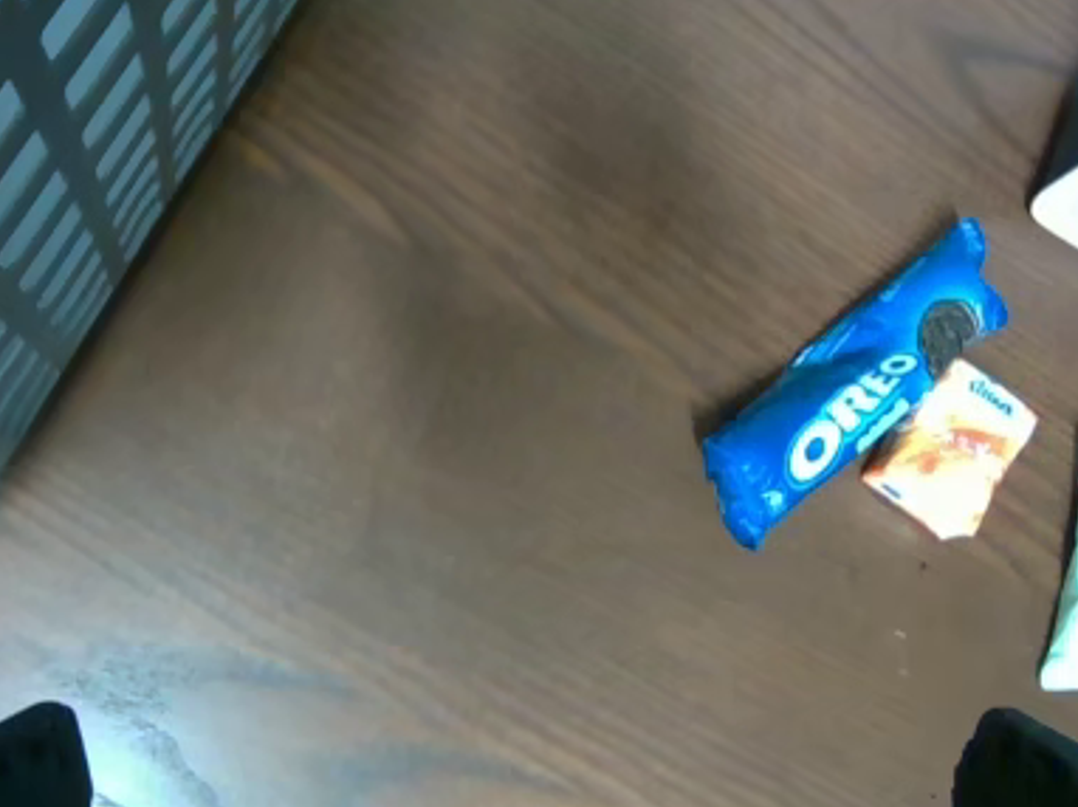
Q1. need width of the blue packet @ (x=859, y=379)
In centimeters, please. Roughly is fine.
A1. ~5 cm.

